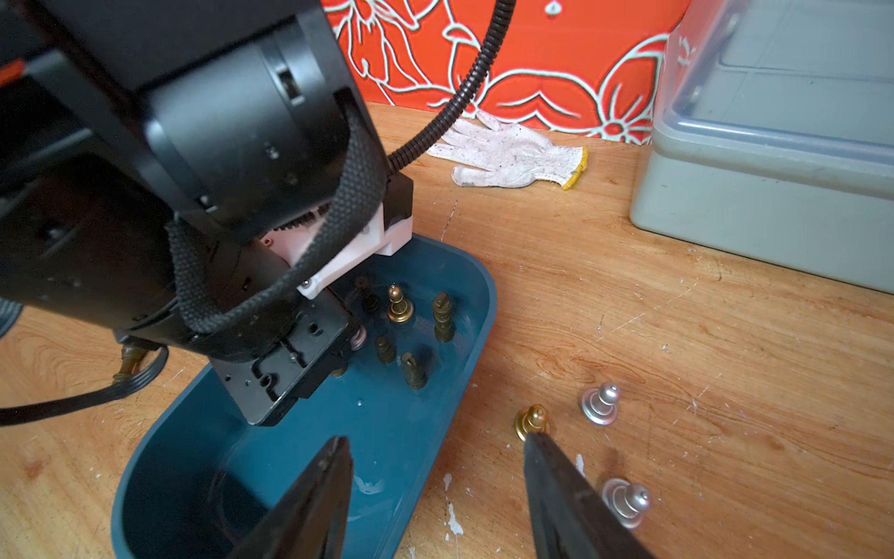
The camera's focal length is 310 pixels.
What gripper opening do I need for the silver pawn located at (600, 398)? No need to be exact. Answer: 27 mm
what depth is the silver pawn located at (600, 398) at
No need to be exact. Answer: 214 mm
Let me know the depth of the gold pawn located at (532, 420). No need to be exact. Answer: 205 mm
